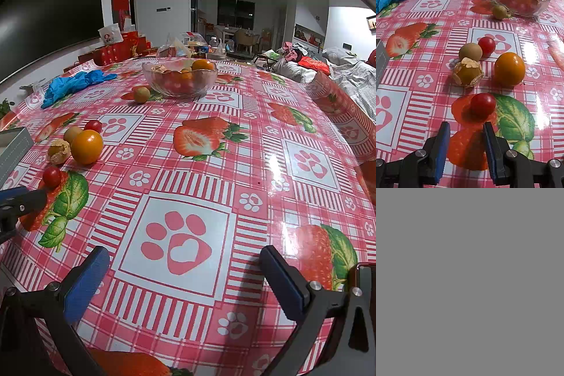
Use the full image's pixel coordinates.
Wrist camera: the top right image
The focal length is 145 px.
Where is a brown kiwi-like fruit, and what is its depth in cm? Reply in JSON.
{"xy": [469, 51], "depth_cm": 15.4}
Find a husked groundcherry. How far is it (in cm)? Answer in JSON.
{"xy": [467, 74], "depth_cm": 13.7}
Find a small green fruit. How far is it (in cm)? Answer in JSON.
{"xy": [500, 11], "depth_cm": 21.4}
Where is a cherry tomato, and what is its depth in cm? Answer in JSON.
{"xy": [483, 104], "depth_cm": 12.7}
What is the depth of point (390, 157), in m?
0.111
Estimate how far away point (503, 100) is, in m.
0.146
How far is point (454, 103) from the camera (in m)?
0.143
